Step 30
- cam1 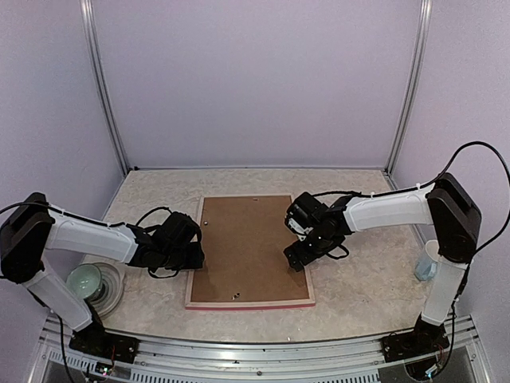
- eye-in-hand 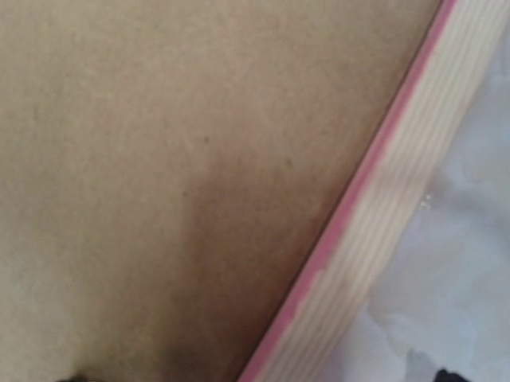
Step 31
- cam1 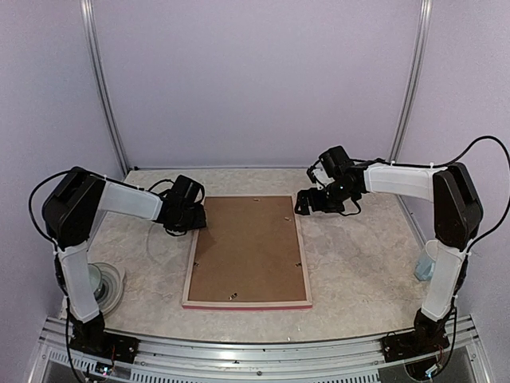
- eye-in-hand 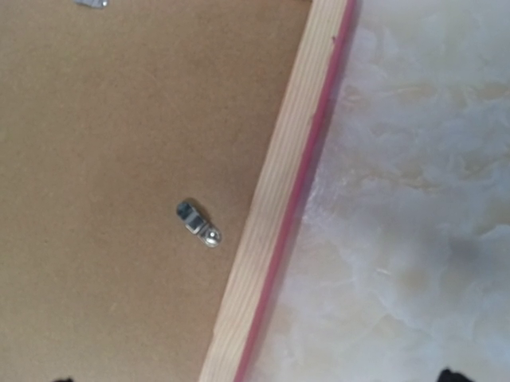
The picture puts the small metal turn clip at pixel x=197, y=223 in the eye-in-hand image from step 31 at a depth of 17.4 cm.
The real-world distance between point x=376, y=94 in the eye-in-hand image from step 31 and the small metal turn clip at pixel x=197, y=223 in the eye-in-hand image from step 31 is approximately 9.6 cm.
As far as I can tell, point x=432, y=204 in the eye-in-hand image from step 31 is 16.1 cm from the camera.
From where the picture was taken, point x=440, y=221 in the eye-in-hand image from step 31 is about 15.9 cm away.
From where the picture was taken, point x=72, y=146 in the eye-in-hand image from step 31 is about 19.6 cm away.
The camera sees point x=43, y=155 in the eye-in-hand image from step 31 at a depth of 20.1 cm.
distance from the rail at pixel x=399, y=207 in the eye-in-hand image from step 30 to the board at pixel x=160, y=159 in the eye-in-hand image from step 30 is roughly 5.5 cm
